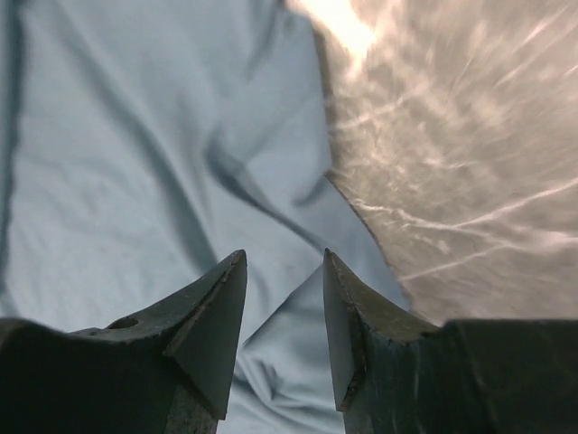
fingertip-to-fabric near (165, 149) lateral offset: Left 0.080m
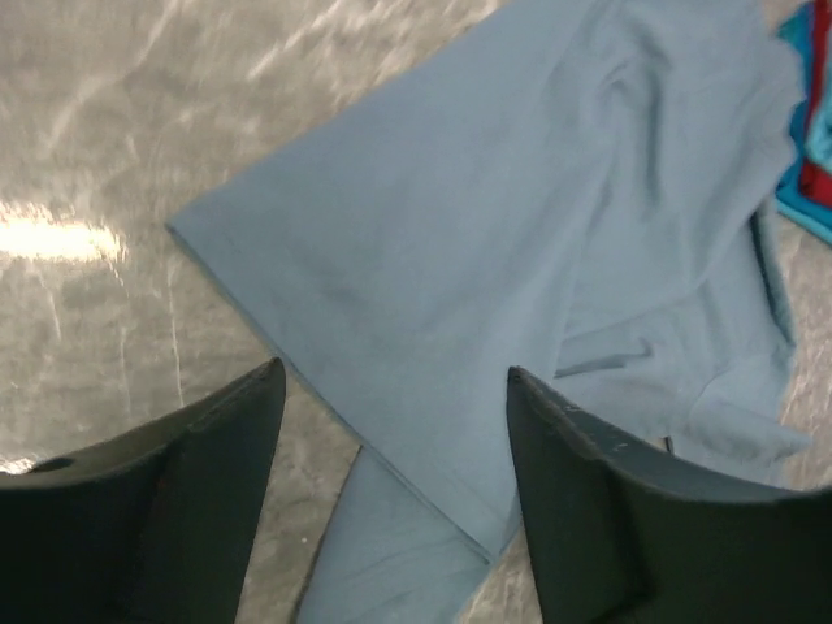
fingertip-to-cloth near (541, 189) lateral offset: Right 0.096m
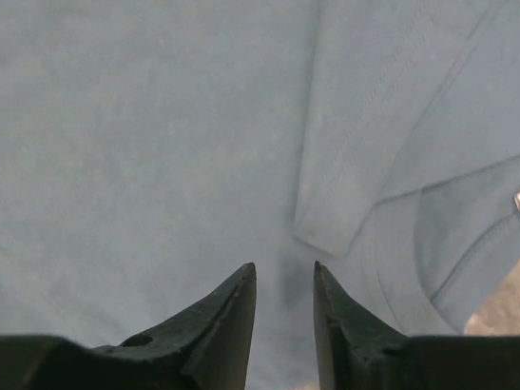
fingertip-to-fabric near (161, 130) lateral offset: Left 0.056m
